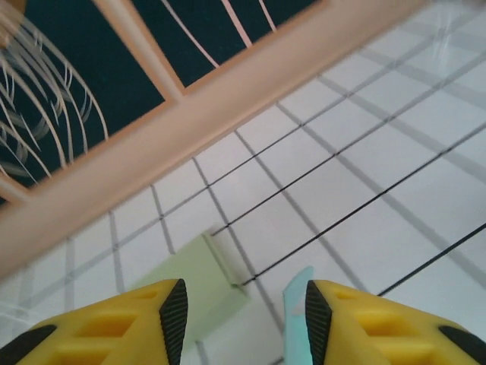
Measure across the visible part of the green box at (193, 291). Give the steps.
Real size ~ 11.2 cm
Opposite edges: (168, 258), (219, 325)
Apparent size = sqrt((219 - 168)**2 + (325 - 258)**2) = 84 px
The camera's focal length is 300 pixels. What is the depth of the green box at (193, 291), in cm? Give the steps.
Depth = focal length * real size / apparent size = 300 * 11.2 / 84 = 40.0 cm
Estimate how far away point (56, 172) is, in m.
0.558
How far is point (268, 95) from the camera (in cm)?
62.2
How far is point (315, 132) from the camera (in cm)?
51.1
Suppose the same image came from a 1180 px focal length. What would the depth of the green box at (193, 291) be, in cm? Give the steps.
Depth = focal length * real size / apparent size = 1180 * 11.2 / 84 = 157.3 cm
